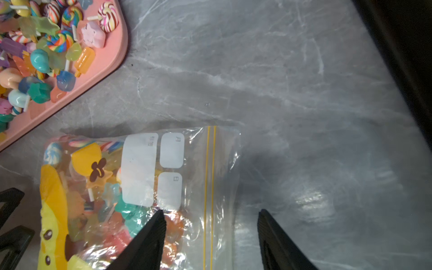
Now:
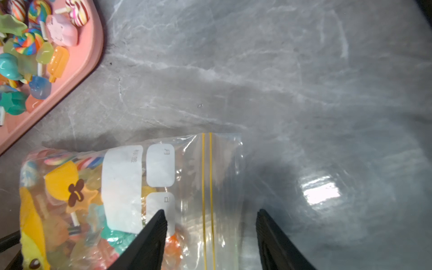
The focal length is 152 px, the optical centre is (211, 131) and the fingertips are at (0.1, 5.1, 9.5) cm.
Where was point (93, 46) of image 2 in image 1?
[120, 49]
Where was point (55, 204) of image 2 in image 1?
[76, 180]
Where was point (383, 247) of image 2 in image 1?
[346, 222]
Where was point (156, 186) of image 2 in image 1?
[168, 167]
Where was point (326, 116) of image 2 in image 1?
[306, 117]
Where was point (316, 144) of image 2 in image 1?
[298, 139]
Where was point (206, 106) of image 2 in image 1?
[212, 105]
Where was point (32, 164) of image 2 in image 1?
[56, 145]
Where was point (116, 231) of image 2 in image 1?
[129, 204]
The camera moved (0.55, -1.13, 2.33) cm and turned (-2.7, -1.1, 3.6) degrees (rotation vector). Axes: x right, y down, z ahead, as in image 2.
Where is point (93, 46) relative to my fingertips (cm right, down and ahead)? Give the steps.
Same point in image 1: (120, 49)
Lens distortion: small
Corrected for the turn = (120, 49) rotated by (2.7, 1.1, -3.6) degrees = (116, 46)
Disparity in x = 116 − 93 = 23 px
Pixels from centre = 116 − 211 = -95 px
Depth = (focal length × move right − pixels from centre × move ahead) ÷ disparity = (152 × 0.55 − (-95) × 2.33) ÷ 23 = (83.6 − (-221.35)) ÷ 23 = 304.95 ÷ 23 = 13.3 cm
Right of the camera ≈ -10.4 cm
Down from the camera ≈ -7.0 cm
From the fingertips = (right, down, depth) − fingertips = (-10.4, -7.0, 13.3) − (0.1, 5.1, 9.5) = (-10.5, -12.1, 3.8) cm
Between the fingers? no
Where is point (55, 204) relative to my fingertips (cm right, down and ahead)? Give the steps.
Same point in image 1: (76, 180)
Lens distortion: small
Corrected for the turn = (76, 180) rotated by (2.7, 1.1, -3.6) degrees = (86, 179)
Disparity in x = 86 − 55 = 31 px
Pixels from centre = 86 − 211 = -125 px
Depth = (focal length × move right − pixels from centre × move ahead) ÷ disparity = (152 × 0.55 − (-125) × 2.33) ÷ 31 = (83.6 − (-291.25)) ÷ 31 = 374.85 ÷ 31 = 12.1 cm
Right of the camera ≈ -12.4 cm
Down from the camera ≈ 5.5 cm
From the fingertips = (right, down, depth) − fingertips = (-12.4, 5.5, 12.1) − (0.1, 5.1, 9.5) = (-12.5, 0.4, 2.6) cm
Between the fingers? no
